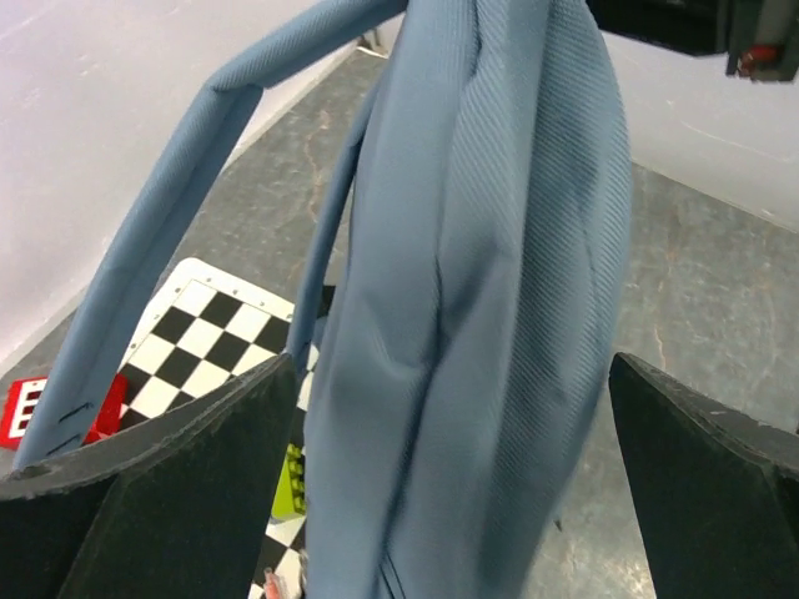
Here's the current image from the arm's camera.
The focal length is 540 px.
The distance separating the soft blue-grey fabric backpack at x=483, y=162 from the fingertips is 0.064 m.
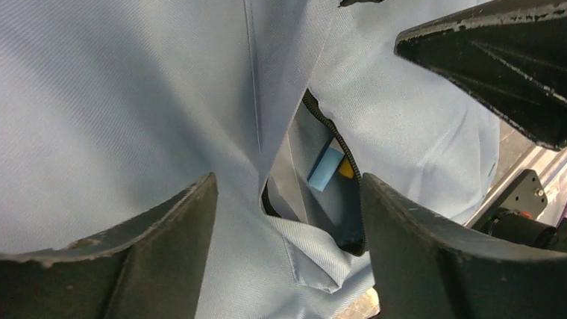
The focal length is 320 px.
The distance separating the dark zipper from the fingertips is 0.086 m.
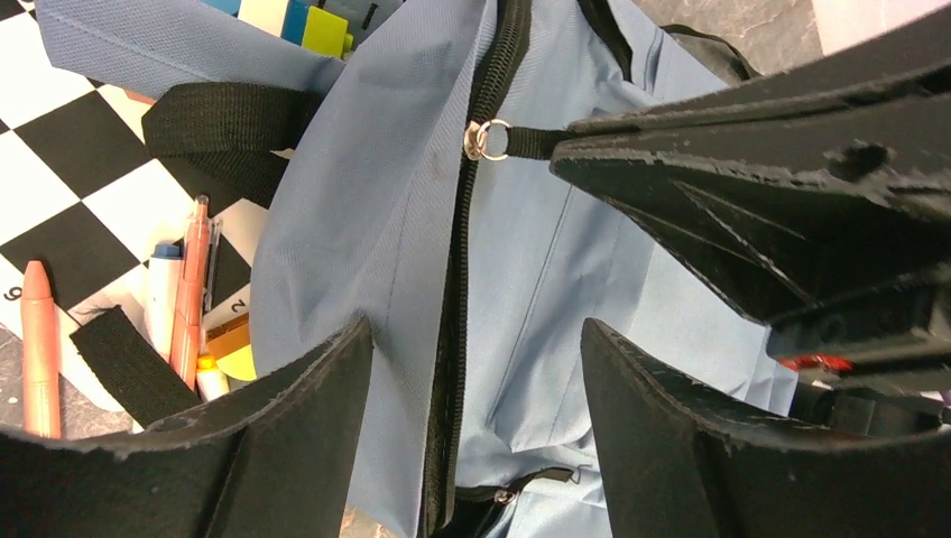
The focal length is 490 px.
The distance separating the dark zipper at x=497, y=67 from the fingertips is 0.080 m.
